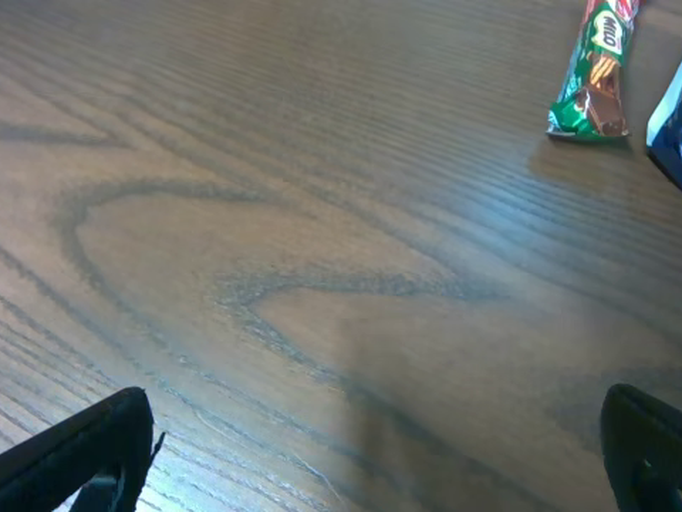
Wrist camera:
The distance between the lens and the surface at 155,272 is 20.4 cm.
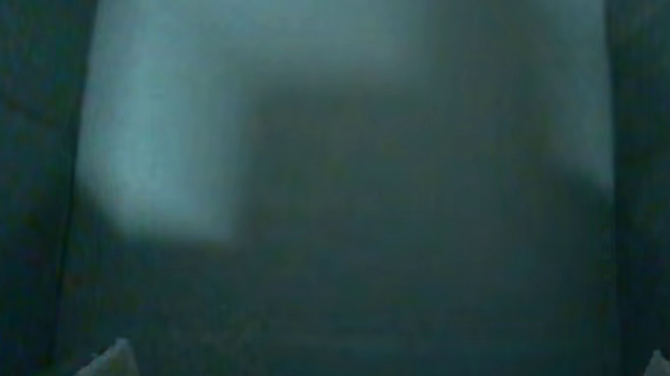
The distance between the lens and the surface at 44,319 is 16.4 cm.
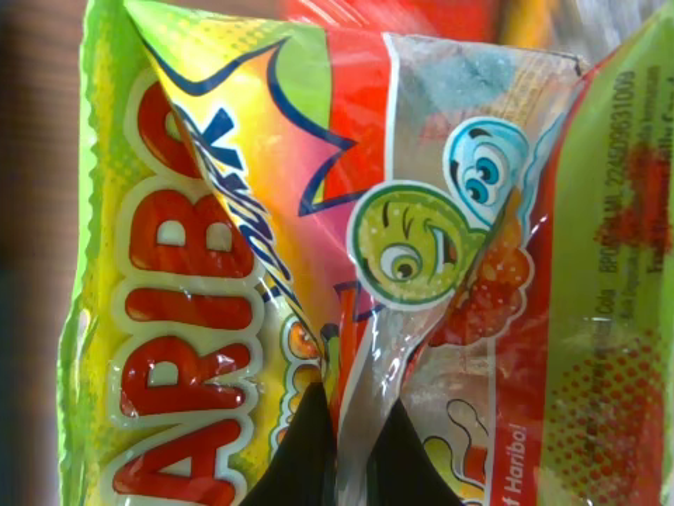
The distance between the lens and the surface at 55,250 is 25.5 cm.
